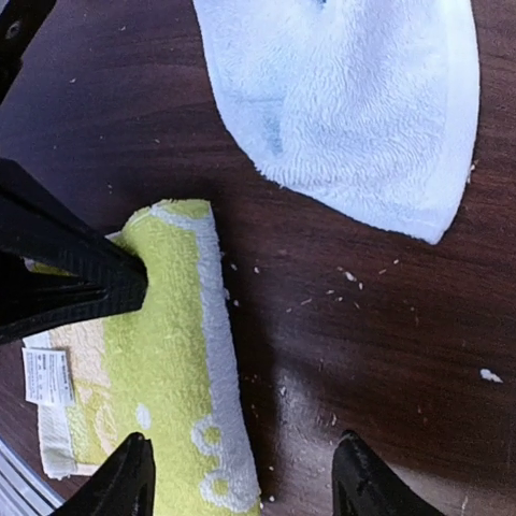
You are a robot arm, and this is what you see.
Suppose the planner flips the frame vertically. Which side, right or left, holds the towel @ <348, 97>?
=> Right
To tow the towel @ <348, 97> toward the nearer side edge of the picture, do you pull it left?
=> No
